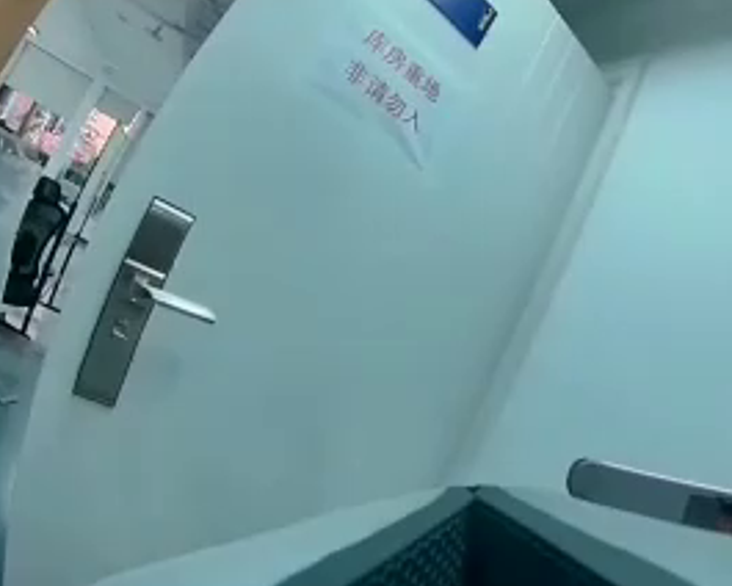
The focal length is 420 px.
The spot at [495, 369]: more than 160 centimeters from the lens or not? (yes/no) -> No
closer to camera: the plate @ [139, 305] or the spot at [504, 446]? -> plate @ [139, 305]
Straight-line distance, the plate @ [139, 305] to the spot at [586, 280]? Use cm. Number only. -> 92.1
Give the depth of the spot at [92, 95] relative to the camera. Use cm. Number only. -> 361.4
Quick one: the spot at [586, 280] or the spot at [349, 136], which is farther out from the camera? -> spot at [586, 280]
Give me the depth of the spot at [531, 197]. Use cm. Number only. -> 96.4
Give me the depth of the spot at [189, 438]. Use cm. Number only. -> 72.0
